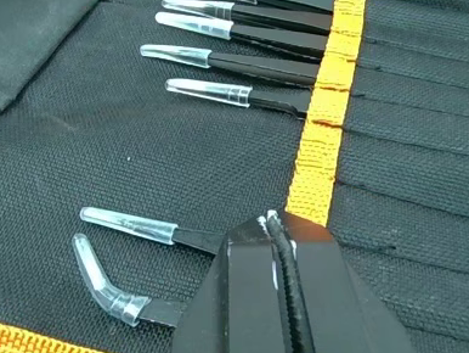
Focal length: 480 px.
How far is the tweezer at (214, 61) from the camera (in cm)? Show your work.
Physical size ≈ 5.6 cm
Endpoints: (140, 51), (316, 76)
Apparent size = sqrt((316 - 140)^2 + (76 - 51)^2) = 178 px
Depth = focal length * physical size / apparent size = 480 * 5.6 / 178 = 15.1 cm
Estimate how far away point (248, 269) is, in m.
0.071
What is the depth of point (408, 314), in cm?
9.7
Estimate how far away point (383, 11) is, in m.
0.156
